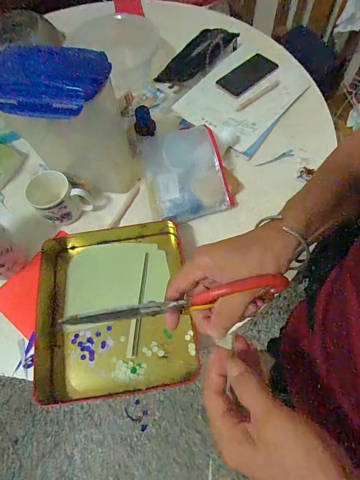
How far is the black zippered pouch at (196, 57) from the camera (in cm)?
75.2
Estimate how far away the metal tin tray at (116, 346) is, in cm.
48.6
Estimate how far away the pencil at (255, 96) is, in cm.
70.4
